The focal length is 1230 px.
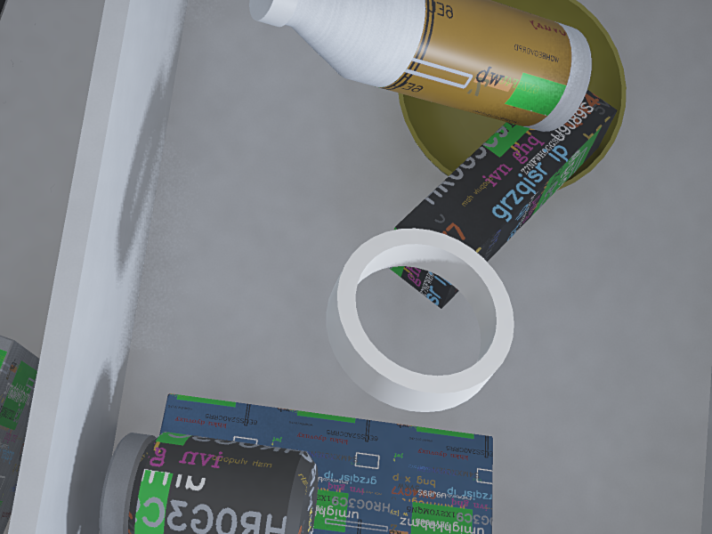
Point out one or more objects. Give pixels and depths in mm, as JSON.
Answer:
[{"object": "box", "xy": [503, 188], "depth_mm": 712}]

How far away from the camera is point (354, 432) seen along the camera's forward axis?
2.374ft

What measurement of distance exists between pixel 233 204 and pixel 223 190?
12mm

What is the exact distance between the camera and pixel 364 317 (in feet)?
2.607

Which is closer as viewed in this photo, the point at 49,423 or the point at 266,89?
the point at 49,423

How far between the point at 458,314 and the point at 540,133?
13.4cm

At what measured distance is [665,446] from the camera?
0.792m

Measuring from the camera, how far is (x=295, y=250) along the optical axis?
0.800m

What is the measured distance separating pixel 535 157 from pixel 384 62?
0.135 metres

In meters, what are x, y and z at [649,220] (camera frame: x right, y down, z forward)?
(0.197, -0.031, 0.822)

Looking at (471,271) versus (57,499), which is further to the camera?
(471,271)

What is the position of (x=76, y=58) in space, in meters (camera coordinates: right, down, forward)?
(-0.187, -0.140, 0.820)

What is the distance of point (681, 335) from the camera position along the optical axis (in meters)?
0.808

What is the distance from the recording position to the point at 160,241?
2.609 feet

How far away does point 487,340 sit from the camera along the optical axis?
2.115 ft

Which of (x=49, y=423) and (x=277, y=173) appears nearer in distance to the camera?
(x=49, y=423)

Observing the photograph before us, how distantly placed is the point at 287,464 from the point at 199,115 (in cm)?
28.9

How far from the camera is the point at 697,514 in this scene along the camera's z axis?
2.573 feet
